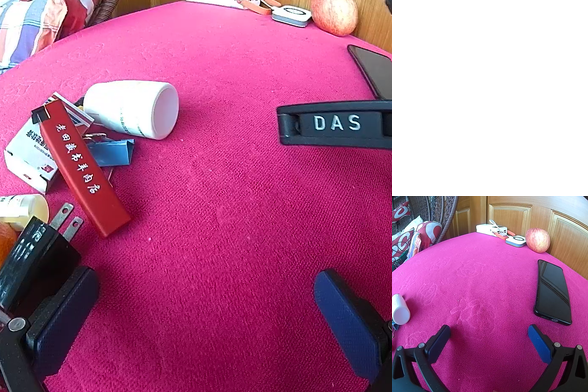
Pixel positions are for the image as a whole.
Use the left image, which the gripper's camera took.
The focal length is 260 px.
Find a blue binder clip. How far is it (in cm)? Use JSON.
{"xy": [111, 152], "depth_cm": 14.6}
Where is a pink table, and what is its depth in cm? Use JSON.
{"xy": [231, 220], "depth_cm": 13.4}
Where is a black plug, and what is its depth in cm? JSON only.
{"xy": [35, 262], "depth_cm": 8.9}
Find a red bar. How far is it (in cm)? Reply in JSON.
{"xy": [81, 170], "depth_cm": 11.7}
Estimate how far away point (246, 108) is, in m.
0.193
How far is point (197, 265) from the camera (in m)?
0.119
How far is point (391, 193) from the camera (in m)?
0.146
